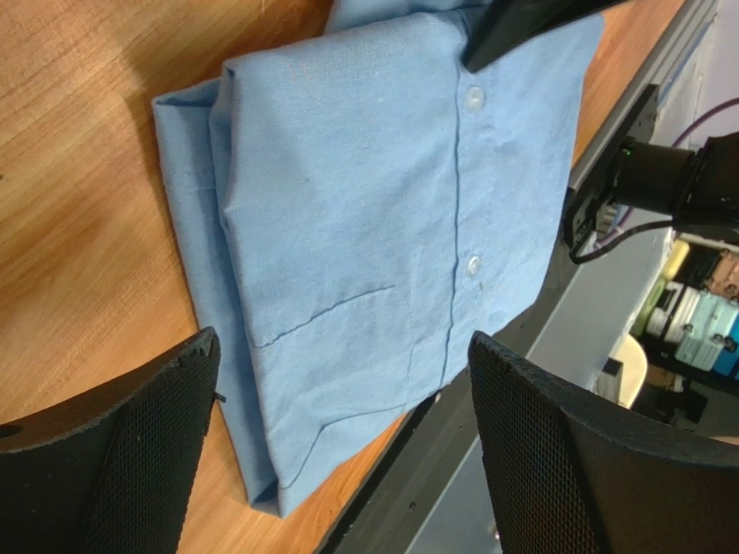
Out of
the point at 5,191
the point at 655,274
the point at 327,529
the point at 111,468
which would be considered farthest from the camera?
the point at 655,274

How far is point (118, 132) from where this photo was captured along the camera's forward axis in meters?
0.144

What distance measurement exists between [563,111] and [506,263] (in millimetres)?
97

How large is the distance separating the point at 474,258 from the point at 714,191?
0.276 m

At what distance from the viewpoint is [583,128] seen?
1.425 feet

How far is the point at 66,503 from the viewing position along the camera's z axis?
0.216 feet

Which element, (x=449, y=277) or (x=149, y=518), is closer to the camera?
(x=149, y=518)

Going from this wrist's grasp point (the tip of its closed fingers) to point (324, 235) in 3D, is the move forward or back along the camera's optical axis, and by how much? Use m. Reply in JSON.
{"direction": "forward", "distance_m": 0.050}

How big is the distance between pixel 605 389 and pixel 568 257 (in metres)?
0.507

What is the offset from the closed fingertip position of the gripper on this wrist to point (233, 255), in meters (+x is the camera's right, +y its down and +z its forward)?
(-0.039, -0.028, 0.024)

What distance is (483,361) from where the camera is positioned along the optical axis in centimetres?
13.5

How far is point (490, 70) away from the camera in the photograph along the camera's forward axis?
0.771ft

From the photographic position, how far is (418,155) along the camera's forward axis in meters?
0.219

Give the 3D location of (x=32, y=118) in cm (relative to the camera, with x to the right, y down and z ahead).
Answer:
(-8.9, -4.2, 12.6)

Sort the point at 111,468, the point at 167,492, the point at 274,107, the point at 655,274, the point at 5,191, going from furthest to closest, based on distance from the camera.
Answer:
the point at 655,274, the point at 274,107, the point at 5,191, the point at 167,492, the point at 111,468

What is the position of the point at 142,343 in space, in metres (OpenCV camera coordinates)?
(-0.081, 0.024, 0.174)

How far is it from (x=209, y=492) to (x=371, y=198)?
0.154 m

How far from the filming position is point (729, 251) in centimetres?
384.1

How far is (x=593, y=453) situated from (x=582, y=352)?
68.3cm

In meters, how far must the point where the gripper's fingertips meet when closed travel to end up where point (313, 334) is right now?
0.066

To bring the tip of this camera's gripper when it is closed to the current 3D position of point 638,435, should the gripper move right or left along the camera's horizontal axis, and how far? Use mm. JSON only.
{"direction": "right", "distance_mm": 49}

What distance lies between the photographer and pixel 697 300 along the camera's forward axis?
12.212 feet

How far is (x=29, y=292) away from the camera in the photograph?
13.9 cm

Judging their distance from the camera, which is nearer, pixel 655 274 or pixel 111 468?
pixel 111 468

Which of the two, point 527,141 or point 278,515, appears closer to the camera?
point 278,515

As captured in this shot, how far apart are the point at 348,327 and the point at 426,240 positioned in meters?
0.059

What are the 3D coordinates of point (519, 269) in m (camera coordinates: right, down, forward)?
(0.100, -0.005, 0.341)
